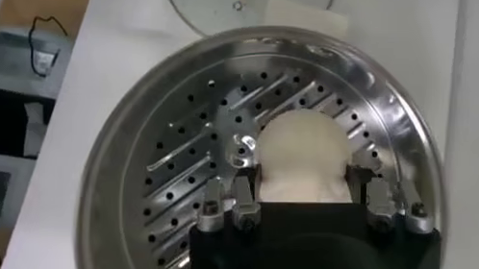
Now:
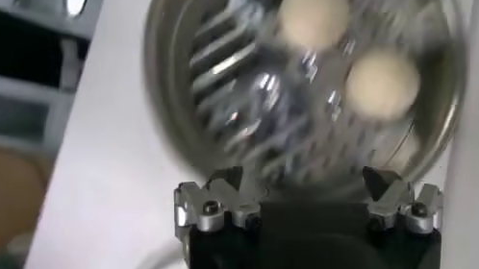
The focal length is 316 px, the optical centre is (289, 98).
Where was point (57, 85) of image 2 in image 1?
[20, 154]
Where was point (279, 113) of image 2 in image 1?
hidden
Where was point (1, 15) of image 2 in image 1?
out of view
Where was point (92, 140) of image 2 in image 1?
[42, 257]
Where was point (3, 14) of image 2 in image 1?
out of view
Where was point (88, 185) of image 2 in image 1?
out of view
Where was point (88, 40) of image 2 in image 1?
[56, 102]
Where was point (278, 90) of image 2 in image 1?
hidden
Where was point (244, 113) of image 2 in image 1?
hidden
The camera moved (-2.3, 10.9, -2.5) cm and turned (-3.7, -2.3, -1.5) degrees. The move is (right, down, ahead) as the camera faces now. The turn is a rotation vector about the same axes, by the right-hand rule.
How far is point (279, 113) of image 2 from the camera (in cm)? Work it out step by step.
Match in image 1: hidden, so can't triangulate
Depth: about 34.5 cm
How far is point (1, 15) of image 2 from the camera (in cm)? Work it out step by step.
Match in image 1: out of view, so can't triangulate
Depth: about 73.2 cm
